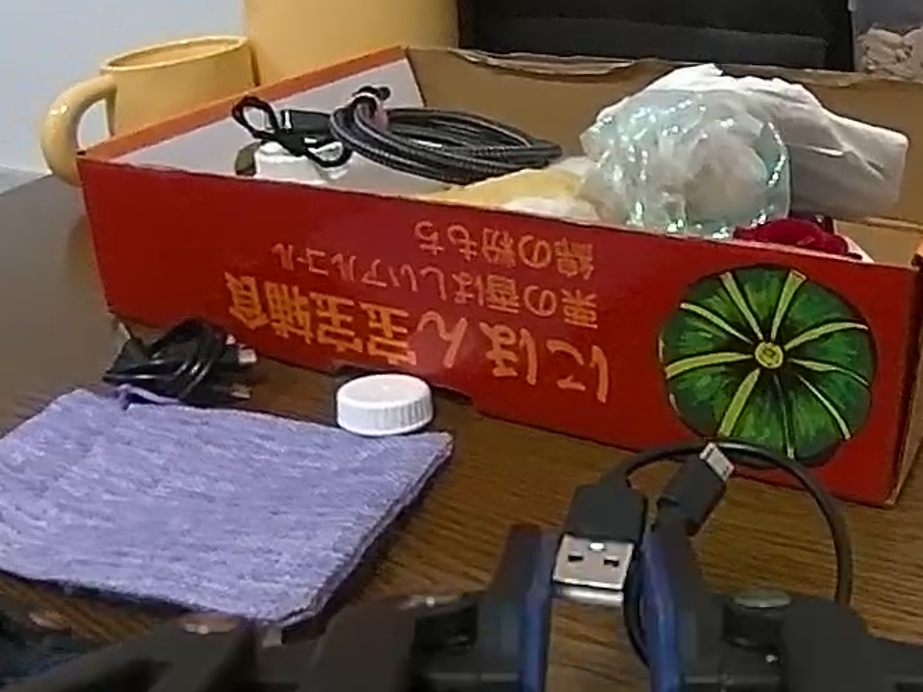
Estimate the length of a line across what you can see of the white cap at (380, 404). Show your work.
Actual size ≈ 2.9 cm
Edges: (336, 409), (432, 400)
Size in pixels = √((432 - 336)² + (409 - 400)²) = 96 px
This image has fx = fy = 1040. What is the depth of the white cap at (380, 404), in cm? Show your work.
Distance = focal length · actual size / size in pixels = 1040 · 2.9 / 96 = 31.4 cm
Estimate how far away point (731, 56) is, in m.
0.634
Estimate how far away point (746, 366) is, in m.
0.269
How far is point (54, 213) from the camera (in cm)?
55.3
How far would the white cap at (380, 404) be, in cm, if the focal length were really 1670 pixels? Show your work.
Distance = focal length · actual size / size in pixels = 1670 · 2.9 / 96 = 50.4 cm
